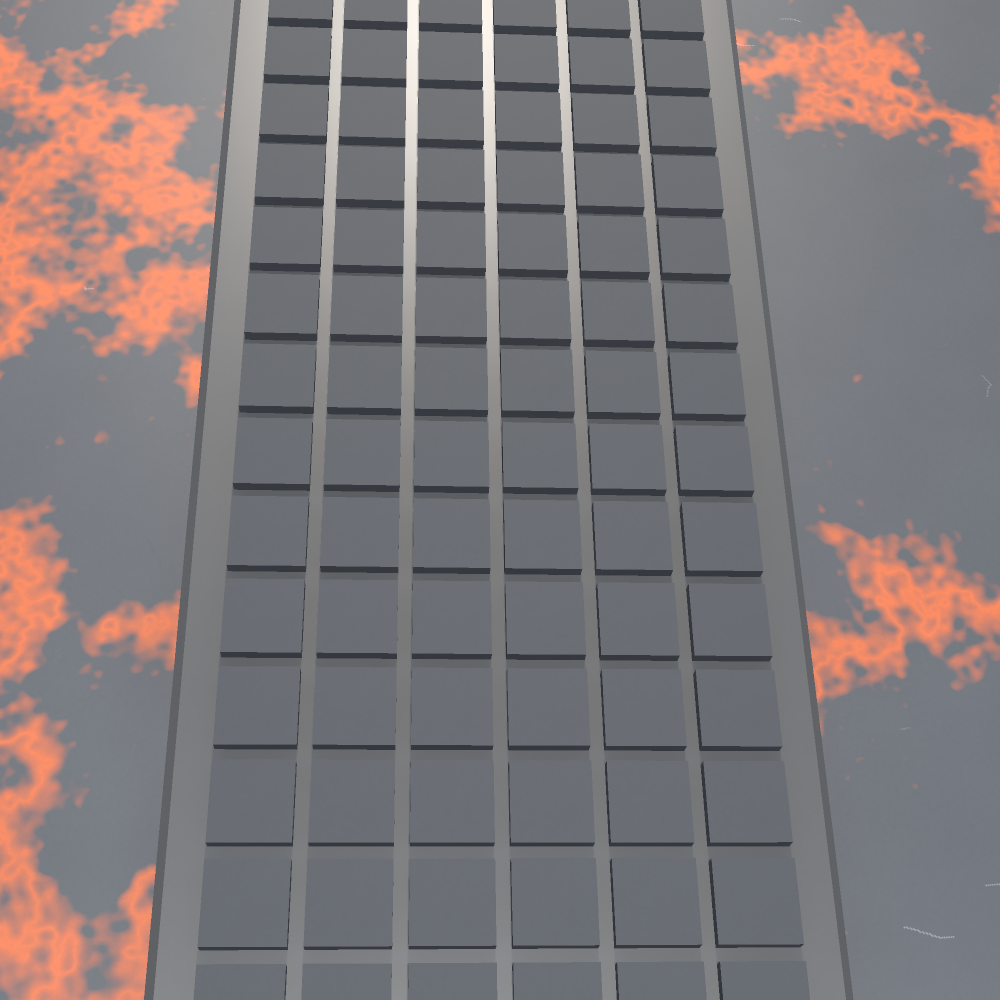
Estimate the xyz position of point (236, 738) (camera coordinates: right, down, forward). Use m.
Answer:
(-0.051, 0.046, 0.286)

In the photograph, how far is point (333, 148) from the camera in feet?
1.177

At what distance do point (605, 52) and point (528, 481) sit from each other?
4.94 inches

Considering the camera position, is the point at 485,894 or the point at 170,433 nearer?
the point at 485,894

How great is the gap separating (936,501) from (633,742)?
100 millimetres

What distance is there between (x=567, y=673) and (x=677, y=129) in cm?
14.6

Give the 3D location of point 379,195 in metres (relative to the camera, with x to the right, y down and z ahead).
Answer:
(-0.028, -0.072, 0.349)

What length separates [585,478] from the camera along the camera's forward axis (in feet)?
1.053

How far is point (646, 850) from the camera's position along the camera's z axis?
0.931ft

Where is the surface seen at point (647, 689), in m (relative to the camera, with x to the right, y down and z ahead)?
(0.029, 0.038, 0.296)

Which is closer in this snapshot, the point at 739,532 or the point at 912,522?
the point at 739,532

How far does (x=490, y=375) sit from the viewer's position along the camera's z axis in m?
0.332

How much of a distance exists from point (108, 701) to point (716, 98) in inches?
8.19

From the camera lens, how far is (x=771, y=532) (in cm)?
31.8

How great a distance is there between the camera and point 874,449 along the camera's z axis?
0.345 m

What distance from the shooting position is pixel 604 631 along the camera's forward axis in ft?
0.988

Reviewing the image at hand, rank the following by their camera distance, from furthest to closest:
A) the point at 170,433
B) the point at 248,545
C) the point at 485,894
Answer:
the point at 170,433 → the point at 248,545 → the point at 485,894

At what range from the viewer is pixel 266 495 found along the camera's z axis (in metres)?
0.314

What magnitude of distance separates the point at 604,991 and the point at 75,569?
0.141 meters

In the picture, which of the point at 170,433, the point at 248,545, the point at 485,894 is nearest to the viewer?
the point at 485,894

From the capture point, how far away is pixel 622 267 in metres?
0.344

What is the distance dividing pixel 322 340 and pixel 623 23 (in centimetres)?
12.1
